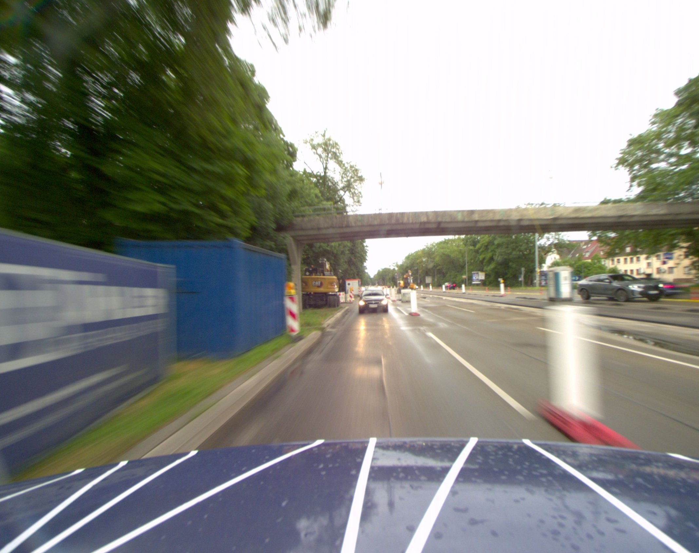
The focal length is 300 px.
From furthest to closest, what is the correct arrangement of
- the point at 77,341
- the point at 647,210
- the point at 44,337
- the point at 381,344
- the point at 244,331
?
the point at 647,210
the point at 381,344
the point at 244,331
the point at 77,341
the point at 44,337

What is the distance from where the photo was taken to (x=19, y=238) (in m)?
7.49

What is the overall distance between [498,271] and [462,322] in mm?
53055

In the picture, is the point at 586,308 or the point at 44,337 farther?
the point at 586,308

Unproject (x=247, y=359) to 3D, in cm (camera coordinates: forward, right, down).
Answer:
(636, -209, 172)

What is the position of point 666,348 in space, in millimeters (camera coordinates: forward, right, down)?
(6105, 7193, 1620)

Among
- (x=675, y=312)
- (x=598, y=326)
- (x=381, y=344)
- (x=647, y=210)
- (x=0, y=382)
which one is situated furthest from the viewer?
(x=647, y=210)

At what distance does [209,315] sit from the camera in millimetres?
5958

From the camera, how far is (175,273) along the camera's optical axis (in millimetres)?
6068

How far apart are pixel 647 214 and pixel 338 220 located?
1792 centimetres

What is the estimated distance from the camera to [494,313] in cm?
1433

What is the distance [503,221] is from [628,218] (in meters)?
7.38

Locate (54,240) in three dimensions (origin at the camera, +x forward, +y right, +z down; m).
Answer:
(8.07, -7.21, -0.86)

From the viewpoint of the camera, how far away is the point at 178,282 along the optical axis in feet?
19.8

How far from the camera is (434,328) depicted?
1091 centimetres

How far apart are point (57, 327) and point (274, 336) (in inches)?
206

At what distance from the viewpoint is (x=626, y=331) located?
827 centimetres

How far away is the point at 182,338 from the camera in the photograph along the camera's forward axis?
19.6 ft

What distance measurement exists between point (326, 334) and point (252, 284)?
14.9ft

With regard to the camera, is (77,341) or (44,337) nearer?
(44,337)

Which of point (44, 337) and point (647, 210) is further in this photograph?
point (647, 210)

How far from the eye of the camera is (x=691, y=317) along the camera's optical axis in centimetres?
959

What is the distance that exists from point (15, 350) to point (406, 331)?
9.30 meters
